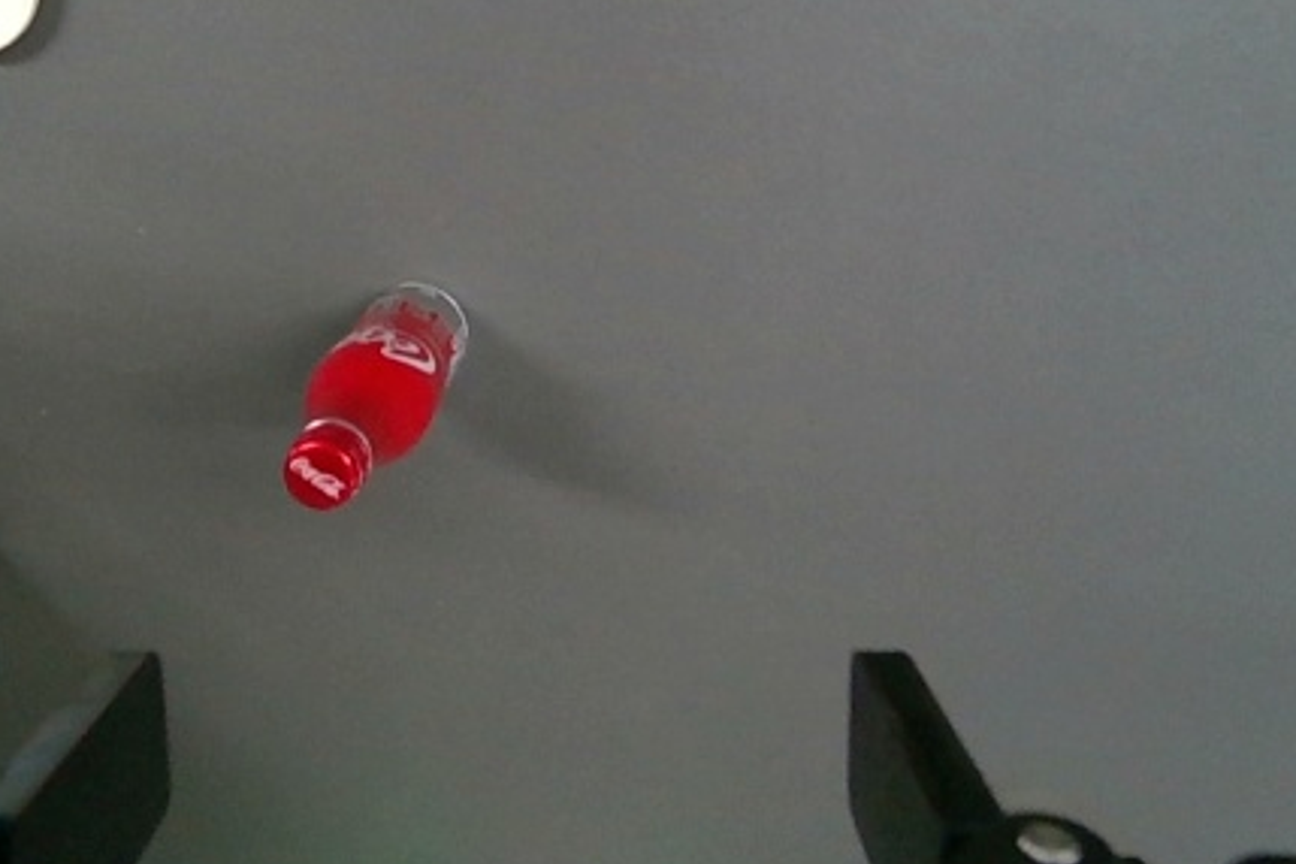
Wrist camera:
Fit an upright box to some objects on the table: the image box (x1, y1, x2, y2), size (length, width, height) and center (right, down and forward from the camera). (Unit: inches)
- red plastic bottle: [284, 284, 468, 511], [1.9, 1.5, 7.6], [-4.3, -1.1, 19.4] in

